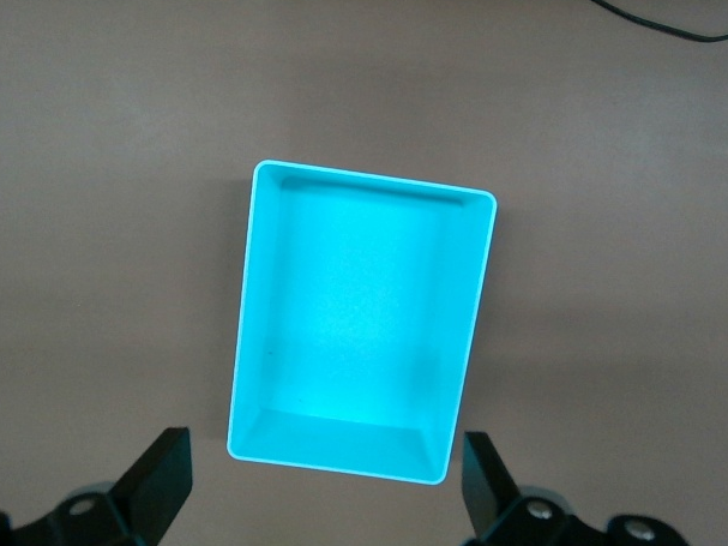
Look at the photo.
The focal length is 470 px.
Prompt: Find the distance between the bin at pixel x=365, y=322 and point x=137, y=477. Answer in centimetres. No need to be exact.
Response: It's about 45 centimetres.

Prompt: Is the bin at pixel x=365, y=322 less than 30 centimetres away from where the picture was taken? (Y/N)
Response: N

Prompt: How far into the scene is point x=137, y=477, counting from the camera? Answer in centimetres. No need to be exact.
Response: Somewhere near 12 centimetres.

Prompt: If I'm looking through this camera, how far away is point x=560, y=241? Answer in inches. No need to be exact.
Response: Looks like 22 inches.

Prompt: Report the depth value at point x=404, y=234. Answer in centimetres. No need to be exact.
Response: It's roughly 55 centimetres from the lens.

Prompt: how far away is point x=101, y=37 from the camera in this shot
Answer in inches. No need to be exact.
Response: It's 20 inches away.

